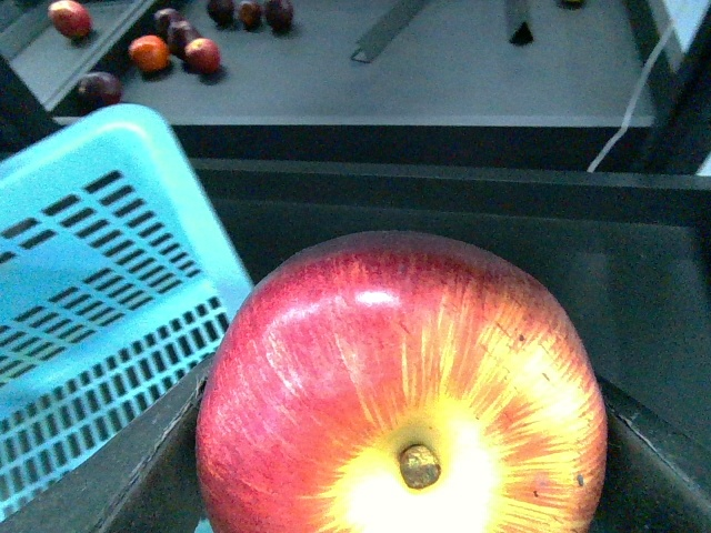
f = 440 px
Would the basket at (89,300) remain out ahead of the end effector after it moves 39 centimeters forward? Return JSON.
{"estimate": false}

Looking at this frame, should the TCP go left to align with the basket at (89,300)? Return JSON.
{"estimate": true}

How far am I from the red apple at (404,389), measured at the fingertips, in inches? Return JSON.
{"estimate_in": 1.6}

